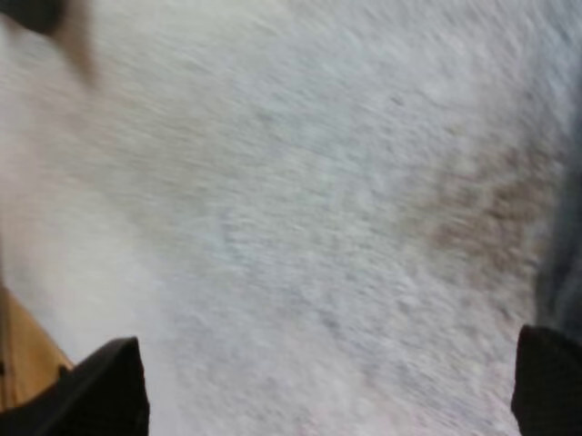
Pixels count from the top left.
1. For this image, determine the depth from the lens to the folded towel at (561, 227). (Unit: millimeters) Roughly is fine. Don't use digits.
one hundred forty-four millimetres
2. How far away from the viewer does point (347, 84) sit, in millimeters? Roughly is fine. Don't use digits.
one hundred eighty-three millimetres
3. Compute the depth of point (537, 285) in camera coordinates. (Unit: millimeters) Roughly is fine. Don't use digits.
one hundred fifty-two millimetres
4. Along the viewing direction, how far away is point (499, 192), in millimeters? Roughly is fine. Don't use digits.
one hundred fifty-four millimetres
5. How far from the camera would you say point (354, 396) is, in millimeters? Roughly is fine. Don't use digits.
two hundred fourteen millimetres
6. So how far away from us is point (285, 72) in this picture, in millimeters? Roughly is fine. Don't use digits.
two hundred one millimetres
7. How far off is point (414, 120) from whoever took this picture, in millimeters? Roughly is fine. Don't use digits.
one hundred sixty-eight millimetres
